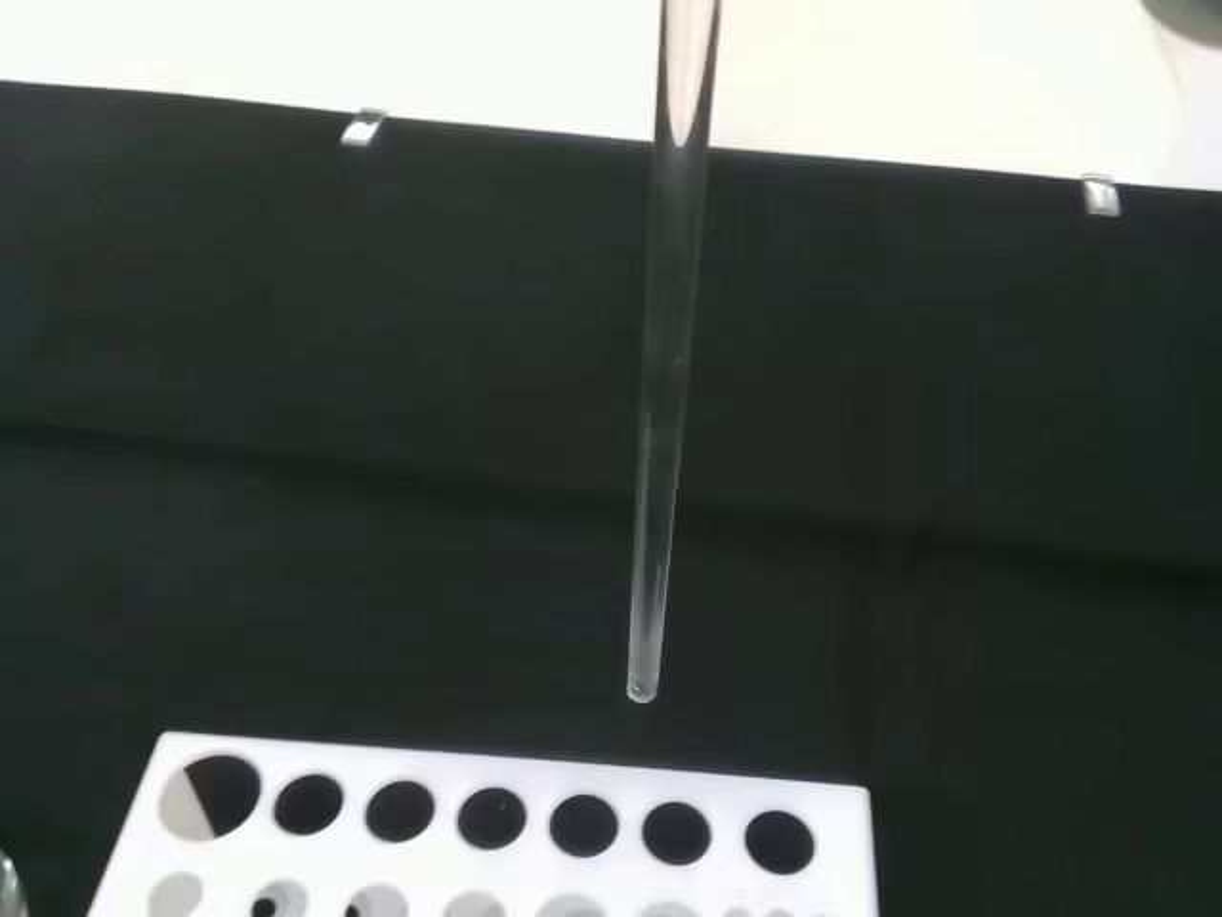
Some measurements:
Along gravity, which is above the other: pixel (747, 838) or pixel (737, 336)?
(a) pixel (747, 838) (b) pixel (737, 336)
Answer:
a
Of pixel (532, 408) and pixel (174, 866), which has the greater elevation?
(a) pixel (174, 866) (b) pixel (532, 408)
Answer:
a
